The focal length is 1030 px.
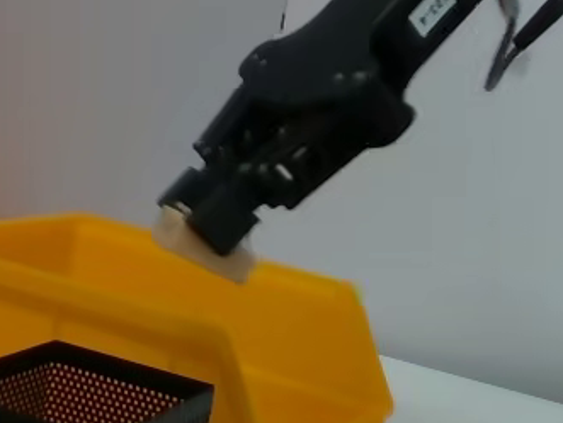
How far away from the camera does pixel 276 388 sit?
562mm

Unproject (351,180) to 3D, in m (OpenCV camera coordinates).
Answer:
(0.059, -0.026, 0.878)

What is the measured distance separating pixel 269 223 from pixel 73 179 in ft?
0.904

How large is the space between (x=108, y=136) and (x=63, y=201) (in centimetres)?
5.7

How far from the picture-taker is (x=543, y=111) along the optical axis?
0.817 meters

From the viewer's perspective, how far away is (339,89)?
368mm

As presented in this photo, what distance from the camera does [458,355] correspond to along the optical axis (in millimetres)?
863

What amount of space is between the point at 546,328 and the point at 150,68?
0.380 m

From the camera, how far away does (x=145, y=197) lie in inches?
29.20

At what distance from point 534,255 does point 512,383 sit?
4.34 inches

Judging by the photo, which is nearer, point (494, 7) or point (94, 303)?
point (94, 303)

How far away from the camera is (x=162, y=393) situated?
1.284 feet

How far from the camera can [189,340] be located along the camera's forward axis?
43.4 cm

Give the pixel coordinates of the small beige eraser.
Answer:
[230, 264]

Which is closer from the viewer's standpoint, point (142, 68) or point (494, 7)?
point (142, 68)

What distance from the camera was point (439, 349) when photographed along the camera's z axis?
86.8 centimetres

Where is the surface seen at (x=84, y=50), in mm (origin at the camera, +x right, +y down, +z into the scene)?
(-118, -96, 645)

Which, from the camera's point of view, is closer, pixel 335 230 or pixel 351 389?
pixel 351 389
